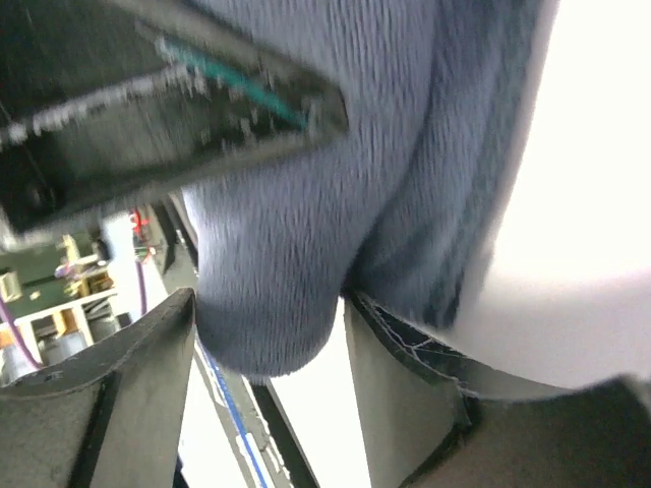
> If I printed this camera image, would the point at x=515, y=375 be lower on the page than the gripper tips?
Yes
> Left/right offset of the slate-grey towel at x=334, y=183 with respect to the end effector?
Right by 1.6 centimetres
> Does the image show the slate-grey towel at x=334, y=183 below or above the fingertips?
Above
